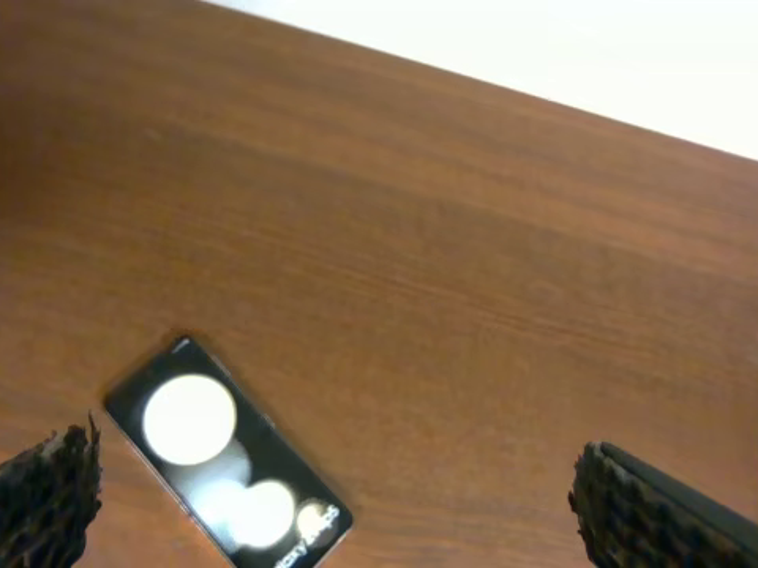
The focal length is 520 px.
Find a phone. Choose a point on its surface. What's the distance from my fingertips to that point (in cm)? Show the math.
Where the fingertips would meet: at (341, 467), depth ≈ 9.5 cm
Phone: at (245, 486), depth ≈ 31.5 cm
Forward = object depth − fingertip depth = 31.5 − 9.5 = 22.0 cm
Right of the fingertips ≈ -6.1 cm
Down from the fingertips ≈ 9.0 cm
Total distance = √(forward² + right² + down²) = √(22.0² + (-6.1)² + 9.0²) = 24.5 cm
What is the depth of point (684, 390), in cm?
39.1
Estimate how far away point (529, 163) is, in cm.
46.1
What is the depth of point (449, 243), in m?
0.415
